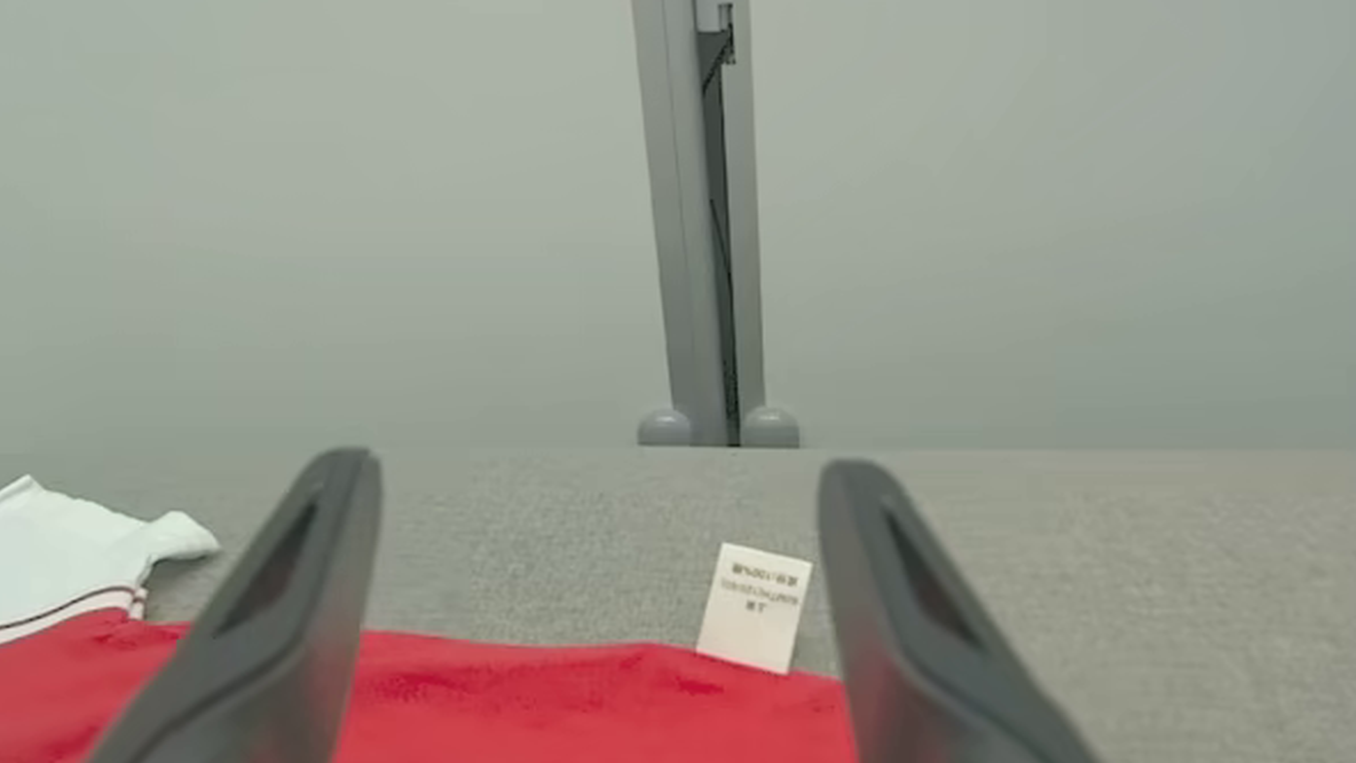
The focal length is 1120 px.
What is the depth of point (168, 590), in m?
0.389
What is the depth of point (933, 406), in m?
0.741
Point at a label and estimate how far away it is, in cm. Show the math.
Location: (763, 583)
Endpoints: (741, 664), (766, 552)
Size in the image = √((766 − 741)² + (664 − 552)²) = 115 px
Real size ≈ 3.1 cm
Distance = focal length × real size / size in the image = 1120 × 3.1 / 115 = 30.2 cm
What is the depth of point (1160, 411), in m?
0.706
